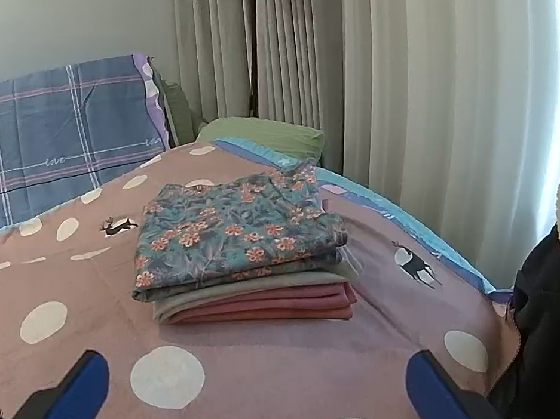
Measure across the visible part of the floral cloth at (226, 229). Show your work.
Physical size ~ 21.3 cm
Opposite edges: (137, 247), (322, 211)
Size in pixels = sqrt((322 - 137)**2 + (247 - 211)**2) = 188 px
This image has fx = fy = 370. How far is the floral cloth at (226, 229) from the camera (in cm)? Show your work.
Distance from the camera = focal length * physical size / size in pixels = 370 * 21.3 / 188 = 41.9 cm
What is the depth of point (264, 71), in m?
1.203
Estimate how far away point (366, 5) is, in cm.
87.1
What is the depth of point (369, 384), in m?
0.331
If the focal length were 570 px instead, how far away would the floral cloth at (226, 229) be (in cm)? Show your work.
Distance from the camera = focal length * physical size / size in pixels = 570 * 21.3 / 188 = 64.6 cm
